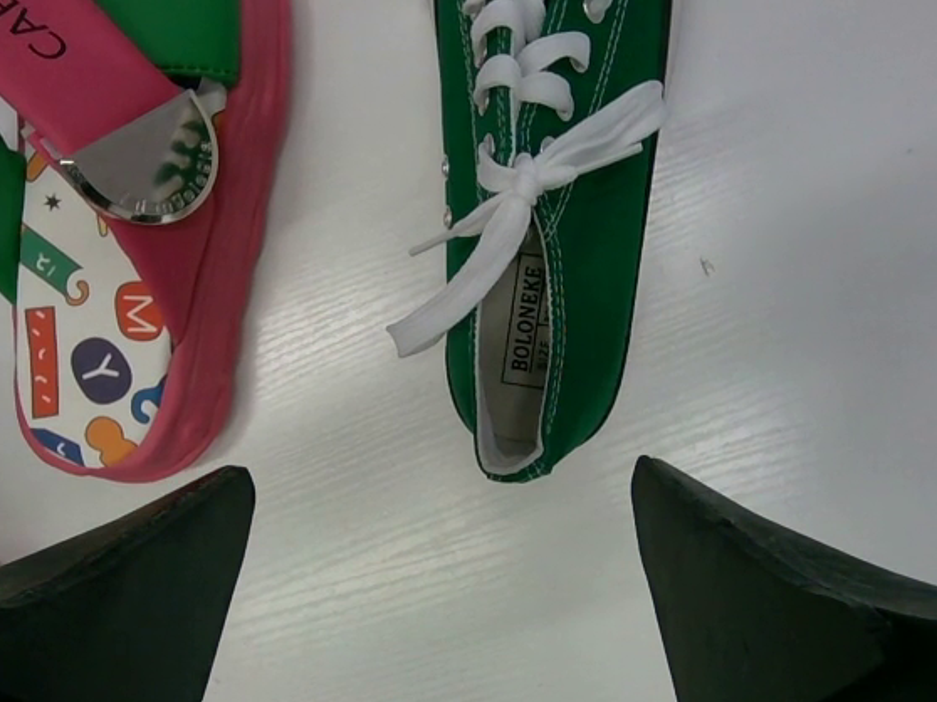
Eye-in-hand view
1. In a horizontally flipped print of this photo, which half, right or left, should you tell a friend to check for the flip-flop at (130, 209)?
A: right
B: left
A
2. If you average the pixel positions of the flip-flop and the soft green sneaker, is the result to the right or left of the soft green sneaker?
A: left
B: right
A
